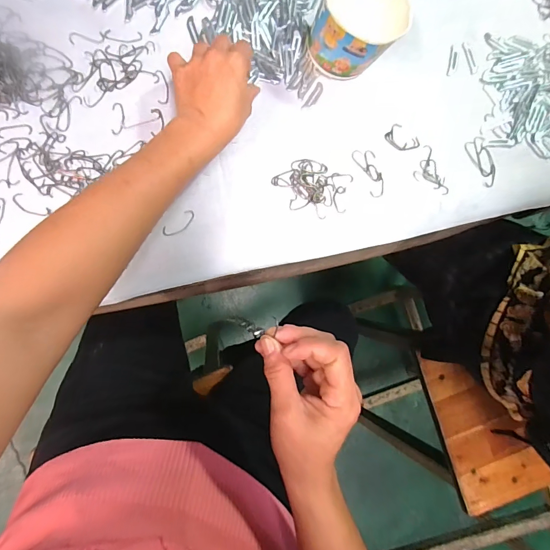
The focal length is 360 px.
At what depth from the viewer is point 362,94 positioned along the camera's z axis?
416mm

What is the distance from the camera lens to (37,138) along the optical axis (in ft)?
1.129

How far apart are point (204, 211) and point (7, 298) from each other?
208mm

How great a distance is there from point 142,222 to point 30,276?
0.088 meters

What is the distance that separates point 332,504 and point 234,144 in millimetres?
341

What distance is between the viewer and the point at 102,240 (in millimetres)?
248

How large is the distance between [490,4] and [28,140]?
0.581 m

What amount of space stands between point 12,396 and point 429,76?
0.516 meters

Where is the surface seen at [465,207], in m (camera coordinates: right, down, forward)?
(0.221, -0.080, 0.434)

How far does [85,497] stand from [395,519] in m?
1.176

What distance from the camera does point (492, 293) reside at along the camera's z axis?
49.9 centimetres

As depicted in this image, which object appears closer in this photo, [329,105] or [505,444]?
[329,105]

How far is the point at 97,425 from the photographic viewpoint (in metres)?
0.377

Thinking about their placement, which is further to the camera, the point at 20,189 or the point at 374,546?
the point at 374,546

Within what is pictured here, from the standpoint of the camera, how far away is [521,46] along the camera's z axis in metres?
0.459

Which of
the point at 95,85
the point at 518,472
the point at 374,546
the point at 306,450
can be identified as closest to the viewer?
the point at 306,450

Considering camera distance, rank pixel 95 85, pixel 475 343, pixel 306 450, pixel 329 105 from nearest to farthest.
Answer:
1. pixel 306 450
2. pixel 95 85
3. pixel 329 105
4. pixel 475 343

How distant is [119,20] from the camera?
366mm

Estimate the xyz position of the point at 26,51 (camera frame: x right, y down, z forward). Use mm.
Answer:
(-263, -236, 342)

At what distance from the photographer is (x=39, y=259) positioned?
0.221 m

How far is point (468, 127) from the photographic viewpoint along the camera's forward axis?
44.3 cm

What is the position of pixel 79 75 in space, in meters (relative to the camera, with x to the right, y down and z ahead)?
(-0.210, -0.214, 0.354)
